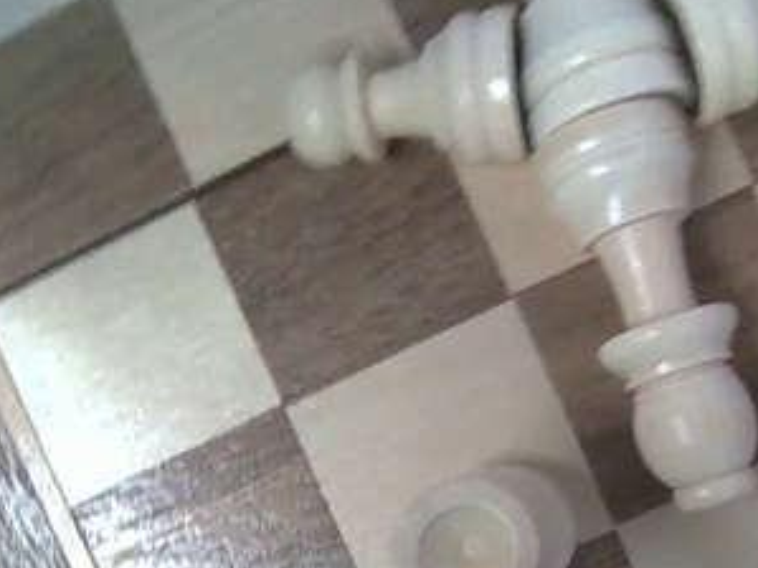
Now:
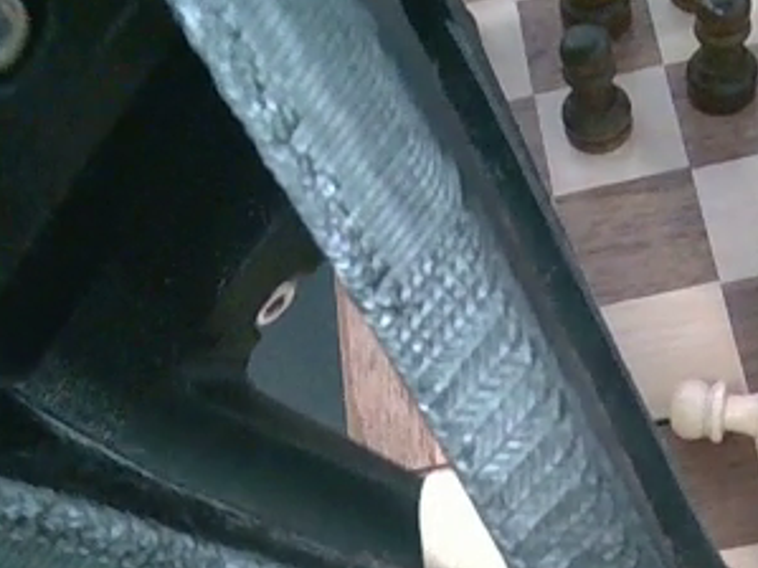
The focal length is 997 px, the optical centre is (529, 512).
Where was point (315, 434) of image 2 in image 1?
moved
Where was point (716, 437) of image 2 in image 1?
[370, 153]
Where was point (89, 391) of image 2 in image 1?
out of view
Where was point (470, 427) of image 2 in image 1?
moved
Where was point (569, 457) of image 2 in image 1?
out of view
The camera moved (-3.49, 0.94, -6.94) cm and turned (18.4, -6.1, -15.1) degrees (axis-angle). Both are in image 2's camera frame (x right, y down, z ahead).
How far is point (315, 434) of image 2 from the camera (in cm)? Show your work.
Match in image 1: it moved, so can't triangulate
Depth ≈ 10.7 cm
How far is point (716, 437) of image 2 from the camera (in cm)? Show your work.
Match in image 1: (370, 153)
Lens distortion: small
Without the rotation = (370, 153) rotated by (-18.4, 6.1, 15.1) degrees = (535, 473)
Shift in x = 535 - 716 = -181 px
Pixels from centre = 535 - 529 = 6 px
Depth = (focal length × move right - pixels from centre × move ahead) / shift = (997 × (-3.49) - 6 × (-6.94)) / (-181) = (-3479.53 - (-41.64)) / (-181) = -3437.89 / (-181) = 19.0 cm
